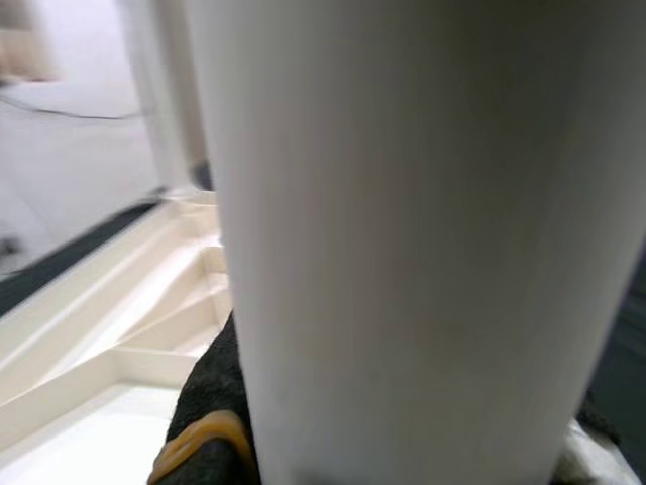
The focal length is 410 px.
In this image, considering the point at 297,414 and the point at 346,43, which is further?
the point at 297,414

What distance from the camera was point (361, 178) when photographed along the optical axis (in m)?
0.05

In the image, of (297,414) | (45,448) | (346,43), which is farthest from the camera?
(45,448)

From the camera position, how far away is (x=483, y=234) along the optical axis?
0.153ft

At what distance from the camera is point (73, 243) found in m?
0.52

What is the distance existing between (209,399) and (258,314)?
0.02 m

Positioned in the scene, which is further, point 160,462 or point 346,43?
point 160,462

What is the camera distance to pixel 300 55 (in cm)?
4.3

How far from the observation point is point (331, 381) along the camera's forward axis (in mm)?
58

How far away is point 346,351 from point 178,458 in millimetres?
34

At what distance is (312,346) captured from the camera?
57 mm

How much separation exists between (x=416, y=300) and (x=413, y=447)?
1.01 inches

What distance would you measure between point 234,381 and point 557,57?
0.07 metres

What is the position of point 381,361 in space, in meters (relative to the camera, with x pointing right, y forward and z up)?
(0.007, 0.055, -0.017)

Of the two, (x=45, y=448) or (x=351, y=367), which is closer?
(x=351, y=367)

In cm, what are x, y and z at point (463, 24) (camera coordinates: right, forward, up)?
(1.4, 4.0, 2.1)

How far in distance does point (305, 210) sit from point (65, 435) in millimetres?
315

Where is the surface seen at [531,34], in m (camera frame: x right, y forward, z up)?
(0.020, 0.040, 0.020)

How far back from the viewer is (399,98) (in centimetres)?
4.3

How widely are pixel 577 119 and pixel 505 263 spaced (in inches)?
0.67

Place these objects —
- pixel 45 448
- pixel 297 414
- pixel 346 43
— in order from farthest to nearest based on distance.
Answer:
pixel 45 448, pixel 297 414, pixel 346 43

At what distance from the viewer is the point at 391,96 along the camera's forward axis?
0.04m

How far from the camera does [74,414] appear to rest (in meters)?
0.29
